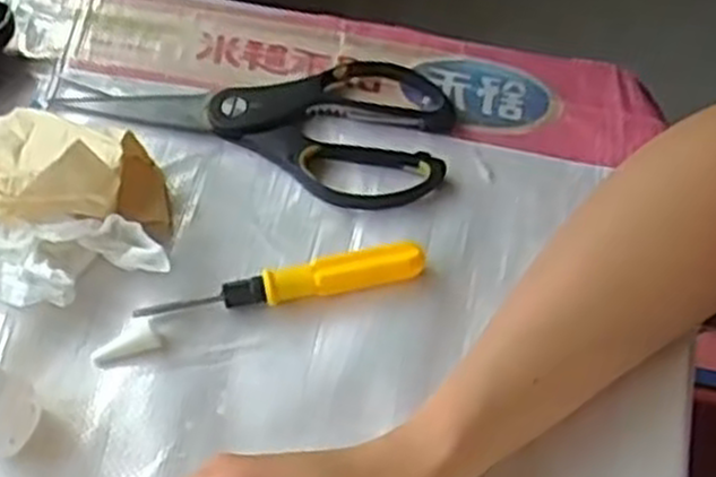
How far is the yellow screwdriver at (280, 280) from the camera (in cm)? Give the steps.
Opposite edges: (132, 314), (425, 258)
Physical size parallel to the image plane ≈ 14.7 cm
Size in the image = √((425 - 132)² + (314 - 258)²) = 298 px
Focal length ≈ 890 px
Depth = focal length · physical size / size in the image = 890 · 14.7 / 298 = 43.9 cm
